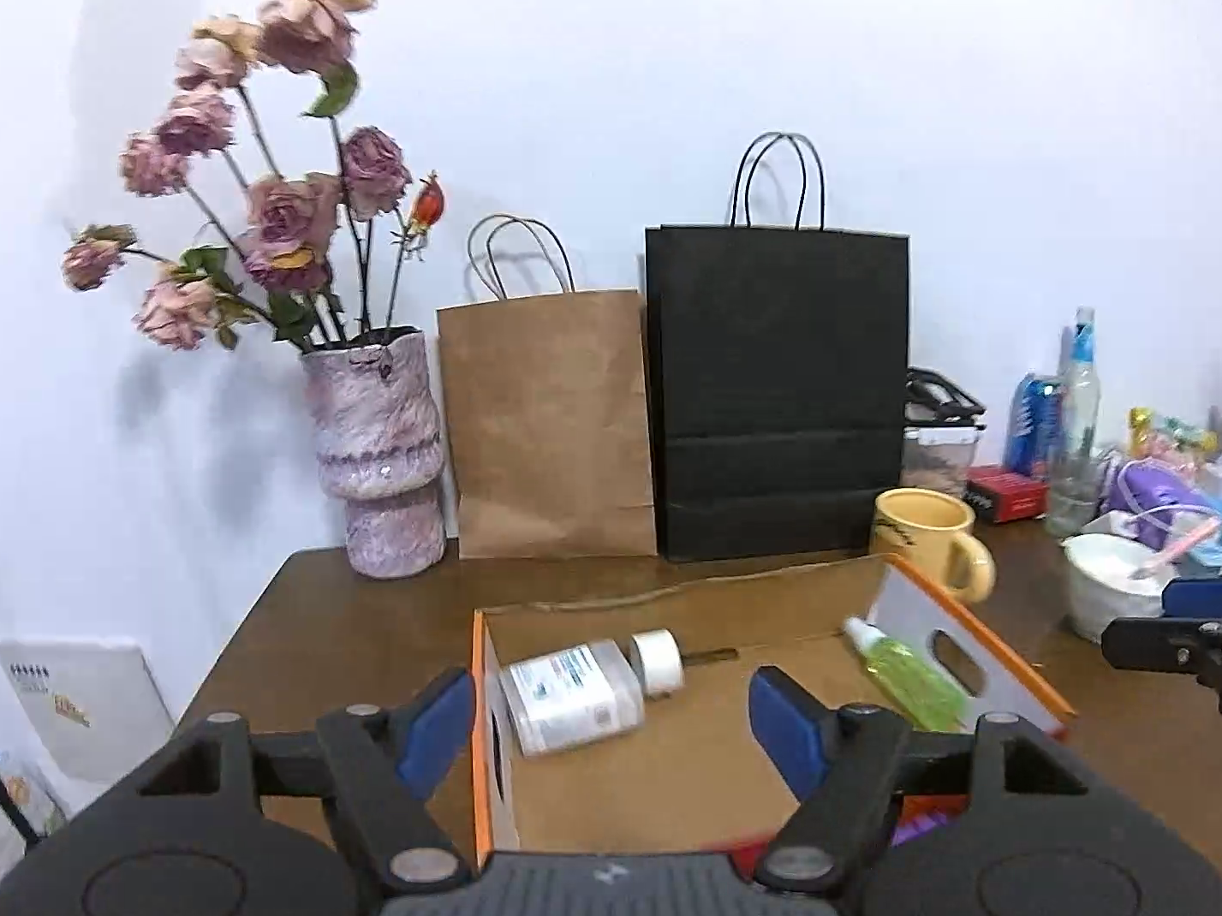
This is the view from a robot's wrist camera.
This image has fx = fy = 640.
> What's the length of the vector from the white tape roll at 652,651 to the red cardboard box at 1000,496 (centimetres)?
50.4 centimetres
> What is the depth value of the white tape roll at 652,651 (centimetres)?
42.6 centimetres
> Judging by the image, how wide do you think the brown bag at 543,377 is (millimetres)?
204 millimetres
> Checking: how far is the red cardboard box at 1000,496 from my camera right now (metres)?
0.660 metres
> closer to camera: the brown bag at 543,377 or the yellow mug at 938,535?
the yellow mug
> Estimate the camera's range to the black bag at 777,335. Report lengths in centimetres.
56.5 centimetres
